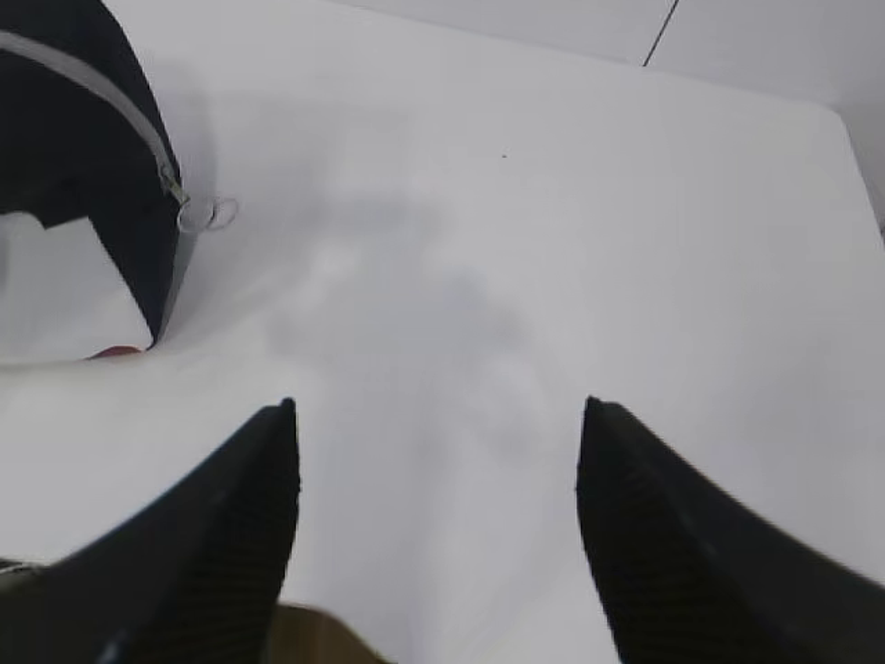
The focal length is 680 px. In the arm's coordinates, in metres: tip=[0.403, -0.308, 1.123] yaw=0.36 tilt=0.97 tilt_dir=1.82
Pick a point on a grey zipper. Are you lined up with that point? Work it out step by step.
Grey zipper: pixel (57, 61)
Spot straight below the gripper: (341, 631)
Error right in the picture ≈ -0.158 m
Error up in the picture ≈ 0.229 m
Picture right, in the arm's axes = (cos(yaw), sin(yaw)) = (cos(0.36), sin(0.36)) = (0.936, 0.352)
Picture up, in the arm's axes = (-sin(yaw), cos(yaw)) = (-0.352, 0.936)
Move = error right × picture right + error up × picture up = -0.158 × (0.936, 0.352) + 0.229 × (-0.352, 0.936) = (-0.228, 0.159) m
Target = tip + move = (0.403, -0.308) + (-0.228, 0.159) = (0.175, -0.149) m
Distance to move = √((-0.228)² + 0.159²) = 0.278 m
Lined up (within 0.02 m)? 0.278 ≥ 0.02, so no
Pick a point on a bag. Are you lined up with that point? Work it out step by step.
Bag: pixel (93, 199)
Spot straight below the gripper: (341, 631)
Error right in the picture ≈ -0.150 m
Error up in the picture ≈ 0.200 m
Picture right, in the arm's axes = (cos(yaw), sin(yaw)) = (cos(0.36), sin(0.36)) = (0.936, 0.352)
Picture up, in the arm's axes = (-sin(yaw), cos(yaw)) = (-0.352, 0.936)
Move = error right × picture right + error up × picture up = -0.150 × (0.936, 0.352) + 0.200 × (-0.352, 0.936) = (-0.211, 0.134) m
Target = tip + move = (0.403, -0.308) + (-0.211, 0.134) = (0.192, -0.174) m
Distance to move = √((-0.211)² + 0.134²) = 0.250 m
Lined up (within 0.02 m)? 0.250 ≥ 0.02, so no
